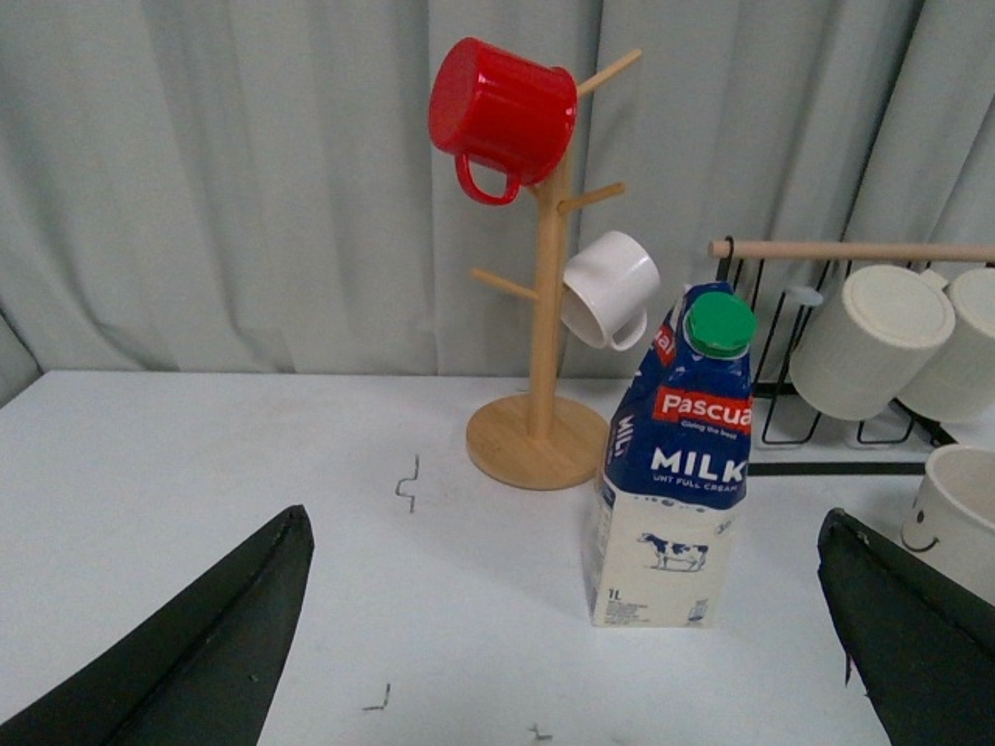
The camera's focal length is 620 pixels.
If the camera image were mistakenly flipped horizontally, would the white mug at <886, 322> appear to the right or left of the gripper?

left

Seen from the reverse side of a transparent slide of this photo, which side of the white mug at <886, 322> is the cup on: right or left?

right

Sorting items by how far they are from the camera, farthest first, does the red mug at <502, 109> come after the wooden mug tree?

yes

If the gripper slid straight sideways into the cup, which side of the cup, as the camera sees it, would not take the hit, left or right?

right

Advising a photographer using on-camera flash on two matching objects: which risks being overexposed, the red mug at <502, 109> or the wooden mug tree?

the red mug

